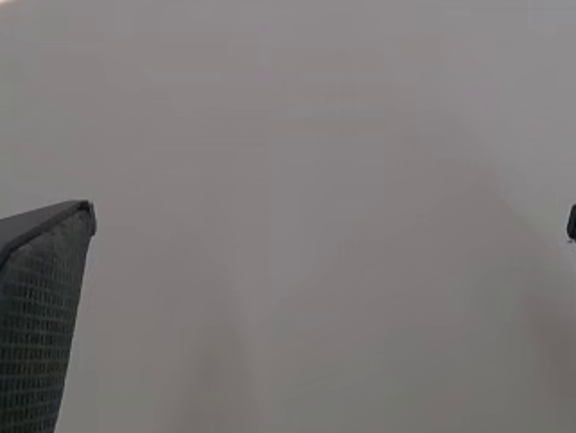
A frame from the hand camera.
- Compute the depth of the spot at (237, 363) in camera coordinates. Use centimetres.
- Approximately 14 cm.
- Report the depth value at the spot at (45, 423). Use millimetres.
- Looks like 83 mm.
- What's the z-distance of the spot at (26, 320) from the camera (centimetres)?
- Approximately 8 cm.
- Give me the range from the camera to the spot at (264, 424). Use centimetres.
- I'd say 13 cm.
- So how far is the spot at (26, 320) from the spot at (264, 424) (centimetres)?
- They're about 7 cm apart.
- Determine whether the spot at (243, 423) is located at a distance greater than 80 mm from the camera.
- Yes
